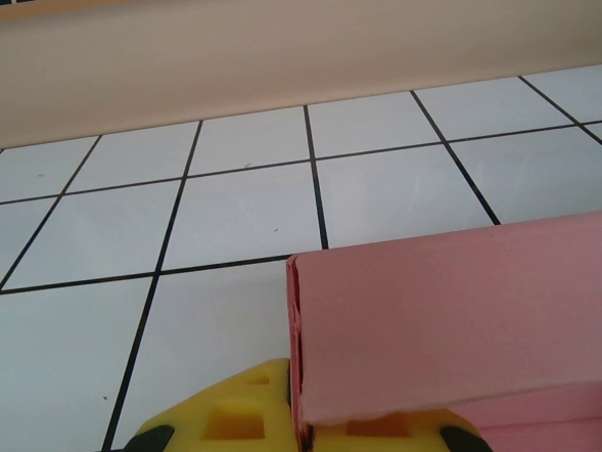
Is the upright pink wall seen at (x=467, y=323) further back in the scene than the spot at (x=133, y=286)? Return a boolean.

false

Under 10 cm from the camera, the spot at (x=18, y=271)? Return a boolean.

false

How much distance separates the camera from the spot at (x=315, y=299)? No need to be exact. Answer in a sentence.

The distance from the camera to the spot at (x=315, y=299) is 8 cm.

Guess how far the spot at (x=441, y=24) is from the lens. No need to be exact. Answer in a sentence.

Along the camera's viewing axis, the spot at (x=441, y=24) is 38 cm out.

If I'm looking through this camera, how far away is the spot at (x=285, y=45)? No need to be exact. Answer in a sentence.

From where the picture was taken, the spot at (x=285, y=45) is about 38 cm away.

